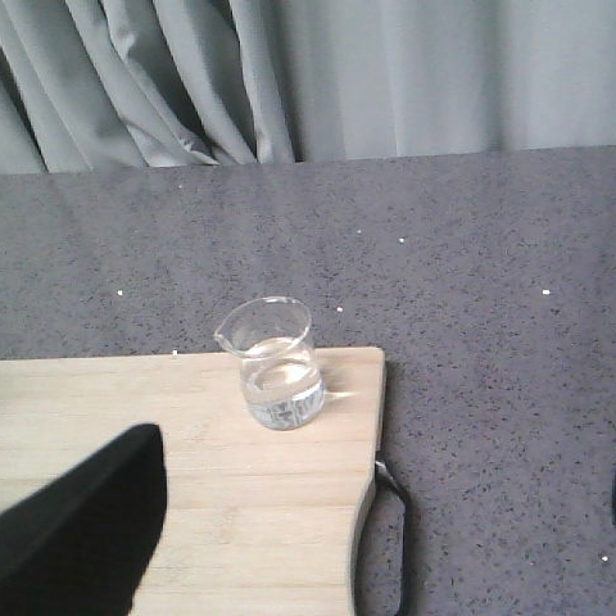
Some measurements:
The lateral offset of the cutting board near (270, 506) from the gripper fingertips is 6.4 centimeters left.
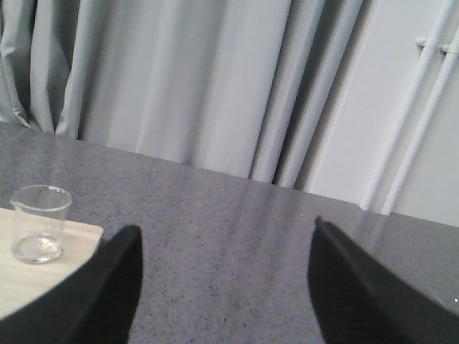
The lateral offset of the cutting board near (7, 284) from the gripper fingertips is 19.1 centimeters left.
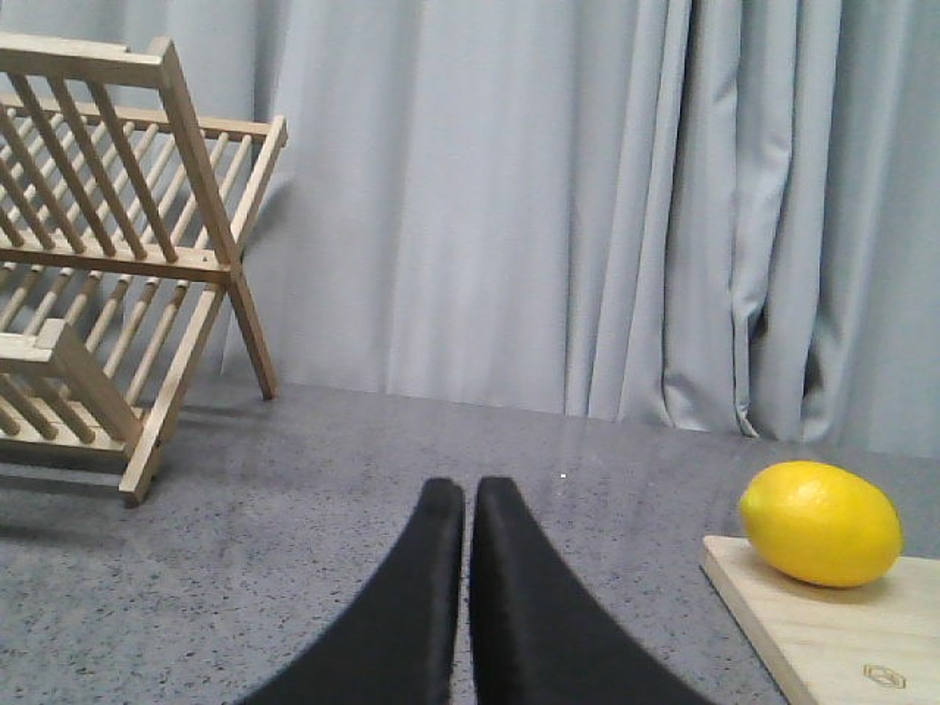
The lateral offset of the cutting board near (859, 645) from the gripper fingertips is 18.5 centimeters right.
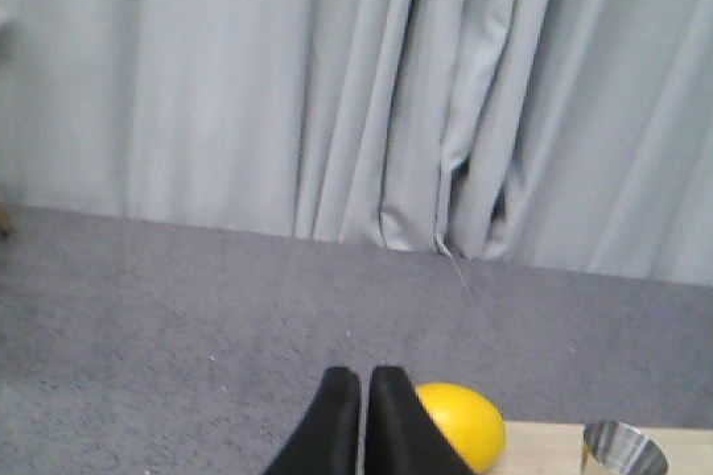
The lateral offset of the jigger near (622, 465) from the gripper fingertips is 15.5 centimeters right.
